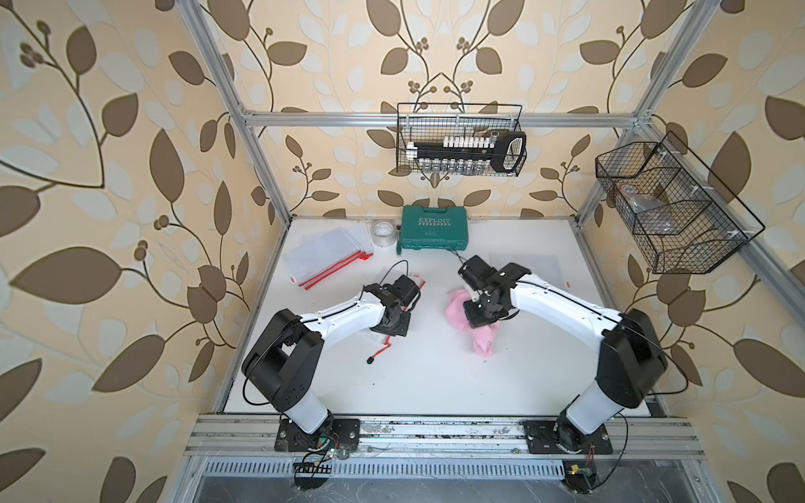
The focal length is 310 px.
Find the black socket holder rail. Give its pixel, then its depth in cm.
(451, 154), 85.7 cm
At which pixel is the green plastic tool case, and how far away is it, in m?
(422, 228), 1.135 m
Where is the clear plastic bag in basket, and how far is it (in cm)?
(654, 216), 71.3 cm
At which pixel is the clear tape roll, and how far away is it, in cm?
(383, 233), 117.8 cm
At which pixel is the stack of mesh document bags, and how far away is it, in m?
(310, 263), 1.087 m
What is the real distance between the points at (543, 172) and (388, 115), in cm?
57.6
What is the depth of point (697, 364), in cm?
76.4
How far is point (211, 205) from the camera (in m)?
0.83
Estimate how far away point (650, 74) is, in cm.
84.7
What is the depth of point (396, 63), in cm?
82.9
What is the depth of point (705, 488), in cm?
69.3
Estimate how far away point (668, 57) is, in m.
0.80
